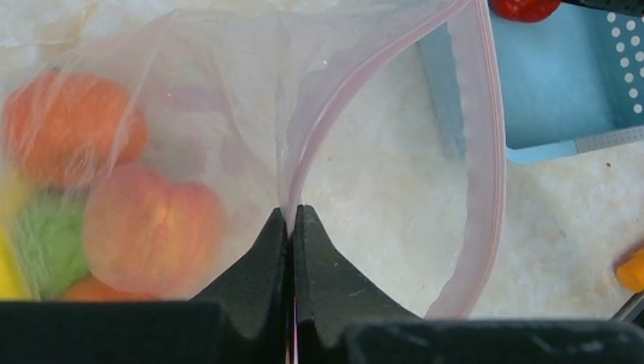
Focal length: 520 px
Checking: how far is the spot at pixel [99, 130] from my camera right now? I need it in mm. It's roughly 328 millimeters from the lens.
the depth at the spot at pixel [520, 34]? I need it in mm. Close to 486 millimeters.
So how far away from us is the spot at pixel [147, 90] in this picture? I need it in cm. It's 36.4 centimeters away.
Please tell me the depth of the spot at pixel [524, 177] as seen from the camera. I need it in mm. Somewhere near 471 millimeters.
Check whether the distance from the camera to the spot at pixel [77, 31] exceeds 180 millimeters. Yep
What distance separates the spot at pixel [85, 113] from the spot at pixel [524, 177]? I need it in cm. Straight line: 36.5 centimeters.
